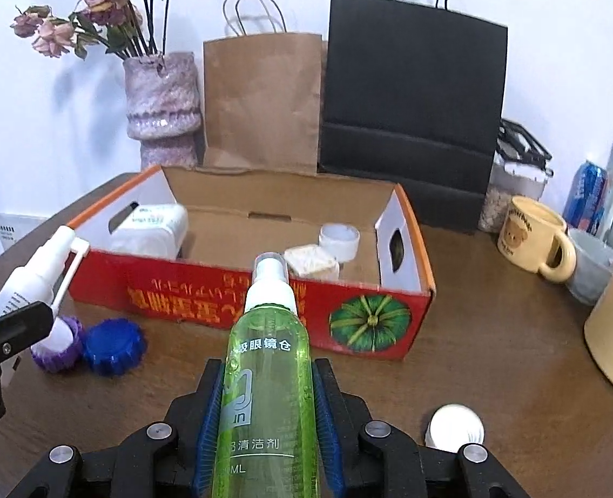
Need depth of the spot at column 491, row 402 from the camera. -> Around 21.1 centimeters
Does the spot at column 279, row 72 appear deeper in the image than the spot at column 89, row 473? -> Yep
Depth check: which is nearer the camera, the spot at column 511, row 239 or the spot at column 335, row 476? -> The spot at column 335, row 476
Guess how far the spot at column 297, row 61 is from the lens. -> Around 44.5 centimeters
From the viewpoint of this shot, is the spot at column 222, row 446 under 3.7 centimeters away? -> Nope
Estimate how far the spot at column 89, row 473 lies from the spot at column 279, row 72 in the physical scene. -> Around 51.8 centimeters
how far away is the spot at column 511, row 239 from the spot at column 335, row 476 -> Around 44.0 centimeters
